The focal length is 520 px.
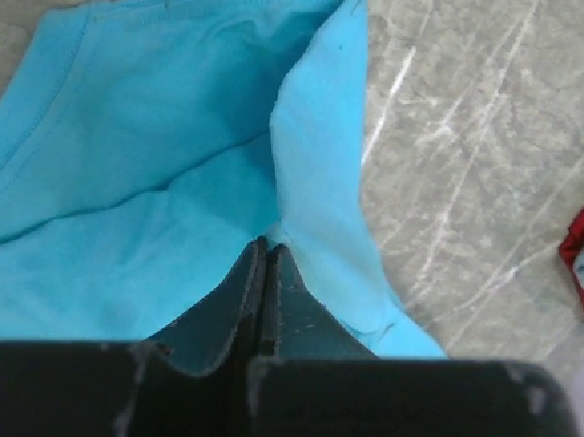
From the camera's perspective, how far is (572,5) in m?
0.377

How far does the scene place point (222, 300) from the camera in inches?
3.96

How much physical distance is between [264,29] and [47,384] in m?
0.231

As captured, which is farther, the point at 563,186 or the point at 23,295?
the point at 563,186

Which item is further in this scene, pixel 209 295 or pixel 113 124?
pixel 113 124

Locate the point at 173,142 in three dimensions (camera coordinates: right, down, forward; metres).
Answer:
(-0.056, -0.036, 0.244)

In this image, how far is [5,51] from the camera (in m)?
0.193

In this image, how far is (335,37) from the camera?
0.823 ft

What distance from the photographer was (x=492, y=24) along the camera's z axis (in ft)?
1.105

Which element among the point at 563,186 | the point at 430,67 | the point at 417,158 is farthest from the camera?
the point at 563,186

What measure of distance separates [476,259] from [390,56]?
23.2 cm

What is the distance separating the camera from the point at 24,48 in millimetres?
196

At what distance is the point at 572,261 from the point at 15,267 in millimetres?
521

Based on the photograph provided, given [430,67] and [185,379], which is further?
[430,67]

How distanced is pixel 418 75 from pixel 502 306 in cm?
30.7

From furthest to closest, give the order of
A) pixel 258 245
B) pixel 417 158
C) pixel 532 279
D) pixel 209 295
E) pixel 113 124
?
pixel 532 279, pixel 417 158, pixel 113 124, pixel 258 245, pixel 209 295

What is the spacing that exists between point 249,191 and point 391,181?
0.117 meters

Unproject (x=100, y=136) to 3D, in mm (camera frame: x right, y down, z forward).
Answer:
(-83, -36, 223)

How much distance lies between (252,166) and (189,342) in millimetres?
196

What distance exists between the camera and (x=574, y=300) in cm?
64.0

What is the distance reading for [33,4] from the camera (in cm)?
19.1

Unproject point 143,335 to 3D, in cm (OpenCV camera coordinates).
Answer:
(-8.0, 6.3, 28.3)

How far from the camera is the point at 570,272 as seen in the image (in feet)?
1.948
